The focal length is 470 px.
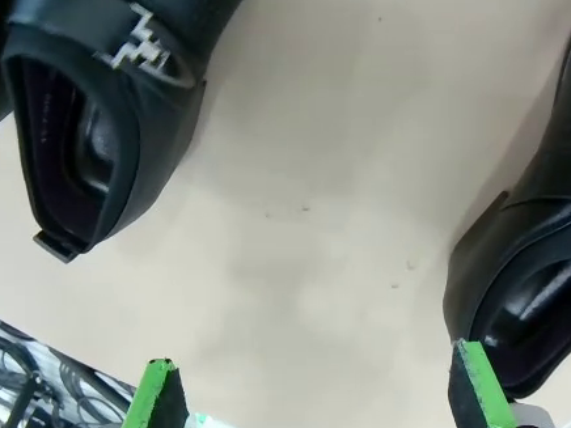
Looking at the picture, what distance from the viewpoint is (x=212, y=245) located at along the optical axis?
0.33m

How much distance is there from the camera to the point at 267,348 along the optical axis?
37.7 centimetres

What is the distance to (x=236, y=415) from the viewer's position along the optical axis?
447 mm

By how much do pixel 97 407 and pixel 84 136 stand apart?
2.499 ft

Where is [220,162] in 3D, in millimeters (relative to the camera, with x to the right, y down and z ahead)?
(-40, -32, 291)

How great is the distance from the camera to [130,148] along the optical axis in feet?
0.63

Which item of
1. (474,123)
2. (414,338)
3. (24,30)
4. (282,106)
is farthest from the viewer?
(414,338)

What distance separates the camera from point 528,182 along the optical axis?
0.19m

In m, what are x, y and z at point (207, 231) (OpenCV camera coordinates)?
(-0.054, 0.011, 0.323)

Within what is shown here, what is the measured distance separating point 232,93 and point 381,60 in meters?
0.09

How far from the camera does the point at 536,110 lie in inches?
8.84

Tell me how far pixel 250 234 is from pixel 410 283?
11.2 cm

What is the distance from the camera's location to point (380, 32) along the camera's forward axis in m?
0.23

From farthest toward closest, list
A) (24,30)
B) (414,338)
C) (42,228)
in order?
(414,338) → (42,228) → (24,30)

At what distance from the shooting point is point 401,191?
0.894 feet

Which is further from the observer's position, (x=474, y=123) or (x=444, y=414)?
(x=444, y=414)

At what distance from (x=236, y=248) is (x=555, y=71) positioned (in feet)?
0.76

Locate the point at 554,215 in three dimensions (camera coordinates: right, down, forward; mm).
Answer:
(108, -1, 170)

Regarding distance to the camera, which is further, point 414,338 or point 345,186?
point 414,338

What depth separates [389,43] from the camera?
0.748ft

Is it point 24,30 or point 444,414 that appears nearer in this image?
point 24,30

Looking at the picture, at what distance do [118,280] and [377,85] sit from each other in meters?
0.26
